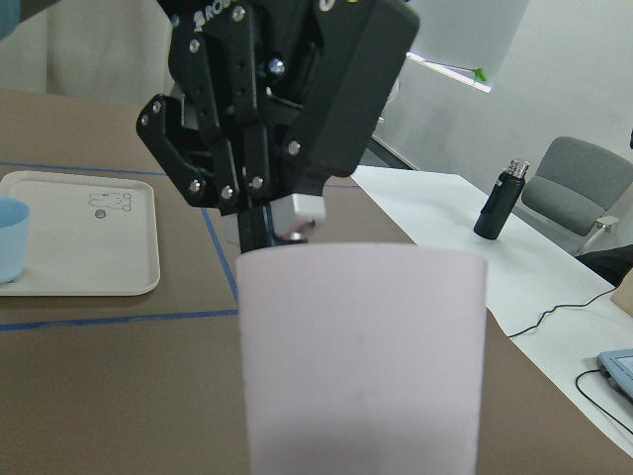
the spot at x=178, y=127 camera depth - 8.5 in
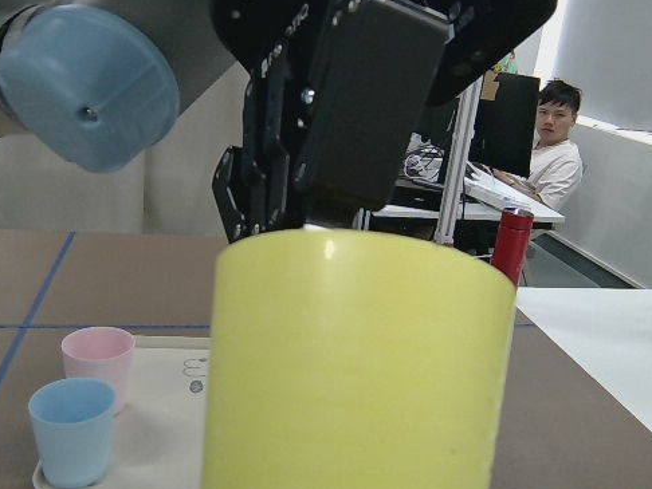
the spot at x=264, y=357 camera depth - 6.1 in
